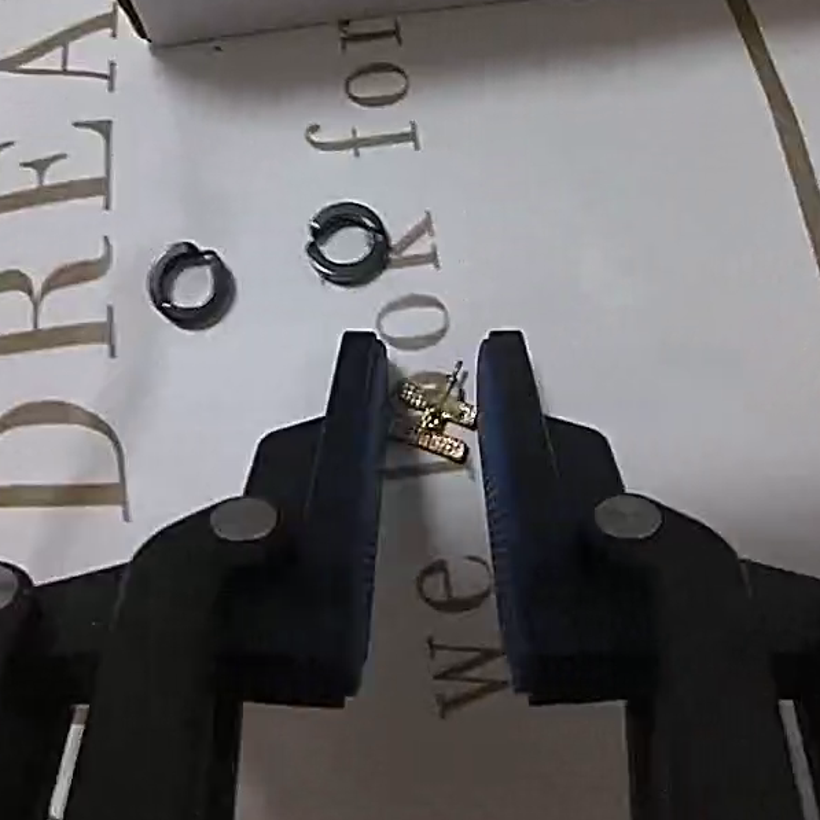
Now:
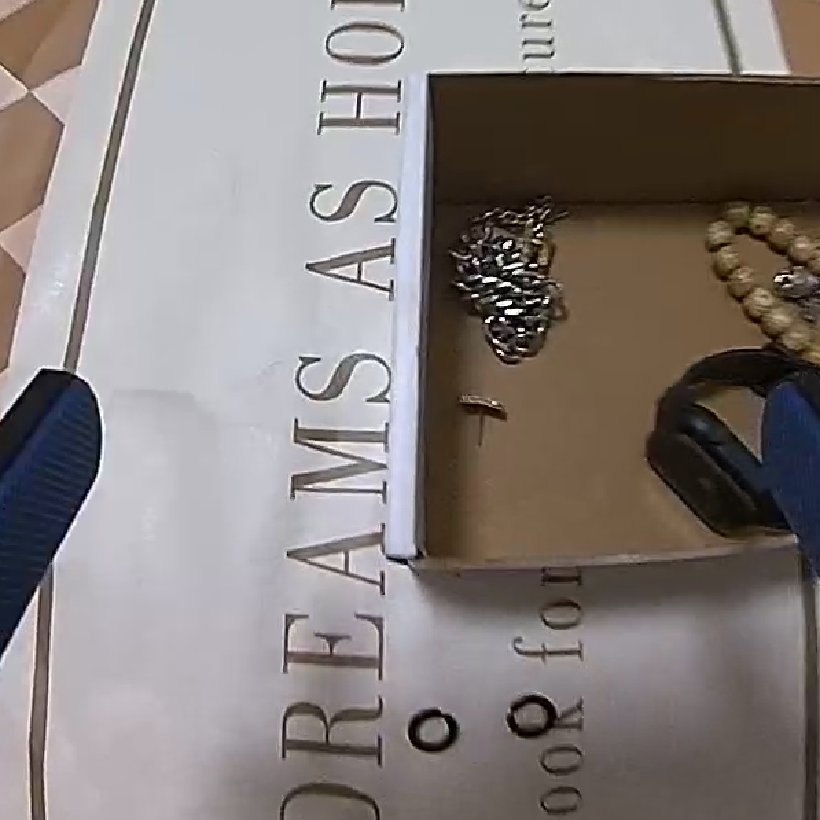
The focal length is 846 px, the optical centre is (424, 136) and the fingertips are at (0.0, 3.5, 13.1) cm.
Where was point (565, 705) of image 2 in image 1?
[402, 225]
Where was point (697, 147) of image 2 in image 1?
out of view
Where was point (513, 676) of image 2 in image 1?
[311, 185]
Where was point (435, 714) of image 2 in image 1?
[191, 255]
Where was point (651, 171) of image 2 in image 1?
out of view
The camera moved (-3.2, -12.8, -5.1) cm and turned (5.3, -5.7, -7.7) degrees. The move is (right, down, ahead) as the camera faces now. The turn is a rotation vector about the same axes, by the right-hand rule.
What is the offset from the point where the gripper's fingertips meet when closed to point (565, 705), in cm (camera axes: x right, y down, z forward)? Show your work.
Same point in image 1: (402, 225)
Lens distortion: too large to triangulate
Depth ≈ 19.2 cm
Right of the camera ≈ 3.9 cm
Down from the camera ≈ 15.6 cm
Offset = (right, down, depth) − fingertips = (3.9, 15.6, 19.2) − (0.0, 3.5, 13.1) = (3.9, 12.1, 6.1) cm
If I closed now, would that point be between the fingertips? no
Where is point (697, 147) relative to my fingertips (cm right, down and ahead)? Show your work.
Same point in image 1: out of view, so can't triangulate
Depth ≈ 24.2 cm
Right of the camera ≈ 8.1 cm
Down from the camera ≈ 0.3 cm
Offset = (right, down, depth) − fingertips = (8.1, 0.3, 24.2) − (0.0, 3.5, 13.1) = (8.1, -3.2, 11.1) cm
If I closed now, would that point be between the fingertips? no
